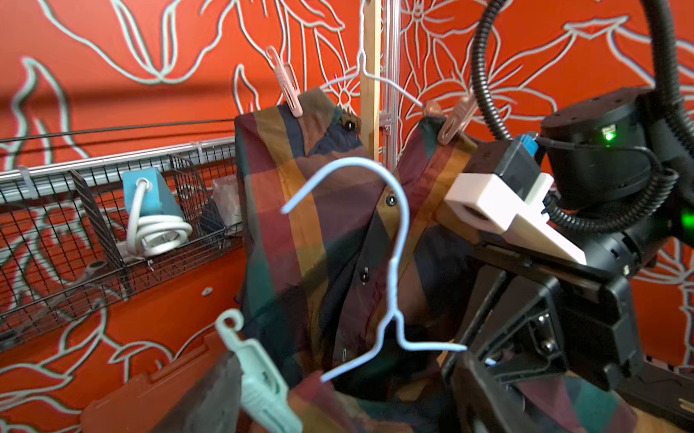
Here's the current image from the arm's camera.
measured distance the mint clothespin at <262, 388> to the orange case at <147, 397> (inches): 17.7
front-most of the orange case at <147, 397>, the mint clothespin at <262, 388>: mint clothespin
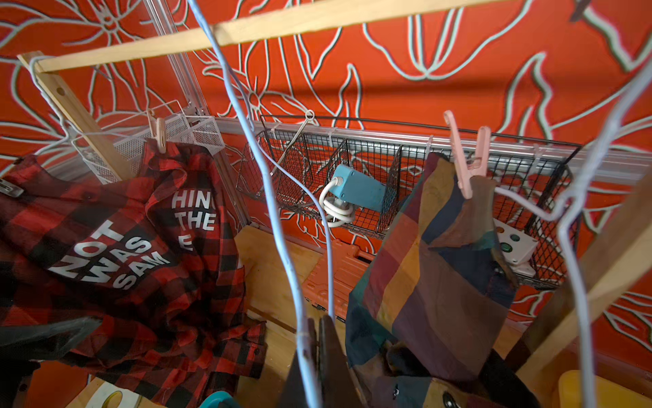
measured distance the pale clothespin at <160, 133> to pixel <483, 334> (inches): 20.8
front-most of the dark plaid shirt at <433, 276>, the pale clothespin at <160, 133>: dark plaid shirt
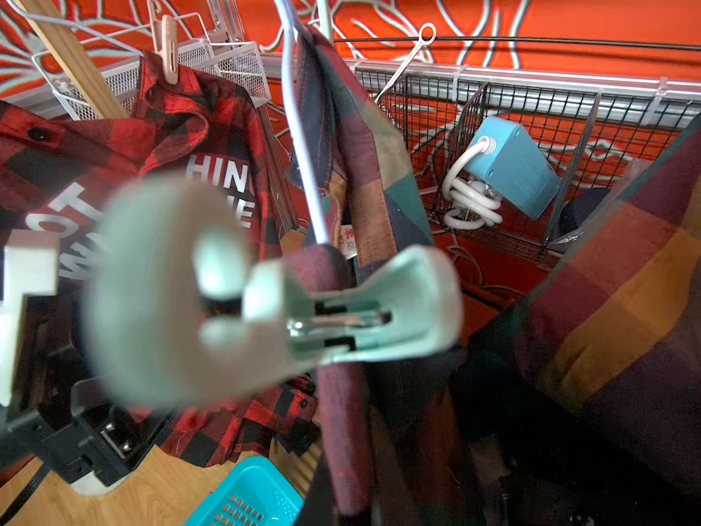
measured distance pixel <96, 430> to the blue box at <511, 168> (inches): 13.9
front-most of pixel <96, 430>, the blue box at <511, 168>: pixel <96, 430>
